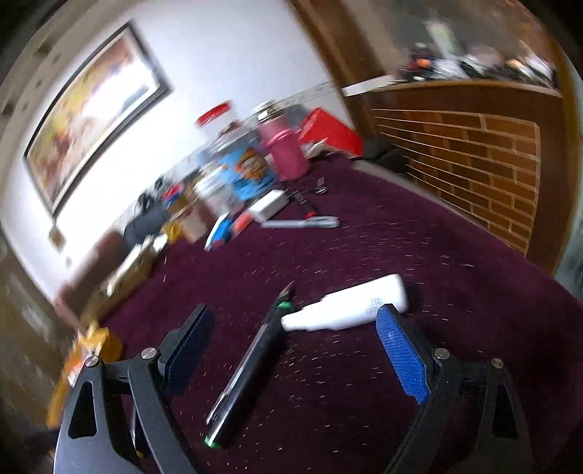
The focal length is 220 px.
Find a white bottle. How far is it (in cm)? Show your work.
Position in the image: (349, 306)
Edges: (338, 290), (350, 327)
Size in the image = √((350 − 338)² + (327 − 290)²) = 39 px
Actual size ≈ 2.9 cm
Depth = focal length × actual size / size in the image = 220 × 2.9 / 39 = 16.4 cm
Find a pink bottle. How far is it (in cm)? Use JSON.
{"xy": [285, 153], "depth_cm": 43.3}
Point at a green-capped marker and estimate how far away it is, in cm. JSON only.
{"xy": [247, 371], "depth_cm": 15.8}
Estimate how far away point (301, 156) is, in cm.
45.1
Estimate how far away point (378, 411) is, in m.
0.103
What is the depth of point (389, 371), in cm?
12.1
